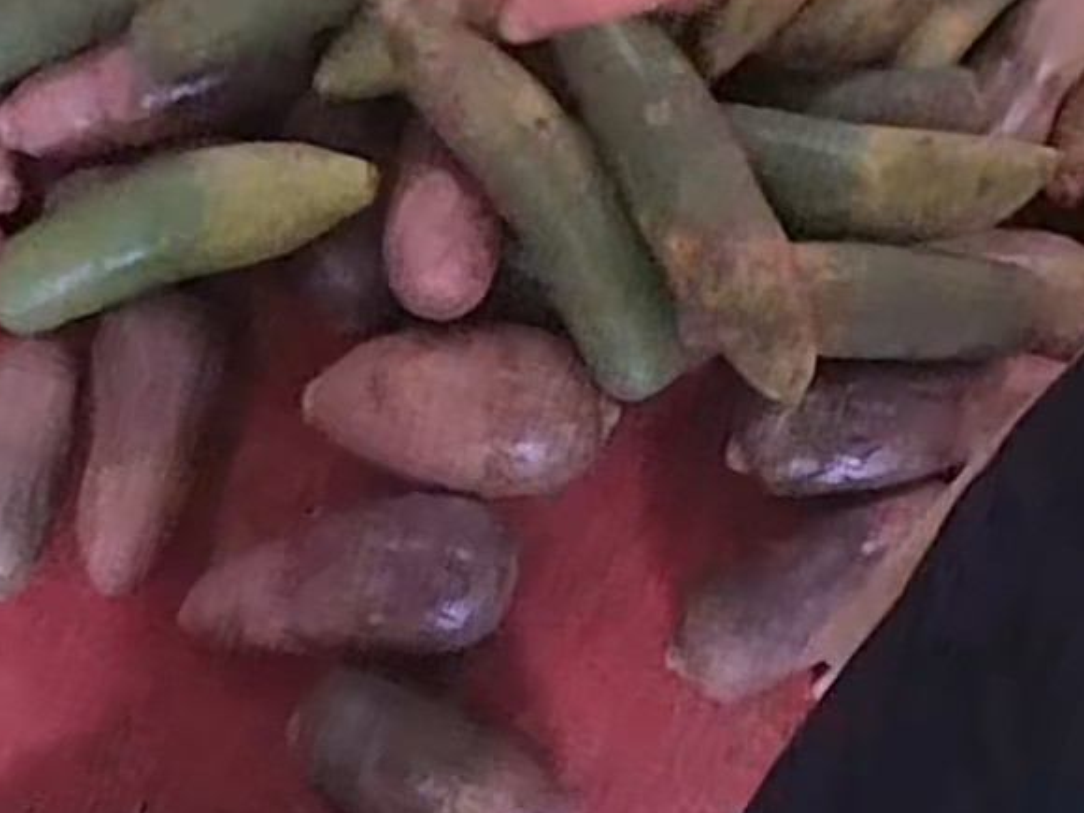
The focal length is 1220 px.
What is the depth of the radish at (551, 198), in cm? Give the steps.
Edges: (412, 0), (670, 383)
Physical size ≈ 23.4 cm
Size in pixels = √((670 - 412)² + (383 - 0)²) = 462 px
Distance = focal length × physical size / size in pixels = 1220 × 23.4 / 462 = 61.8 cm
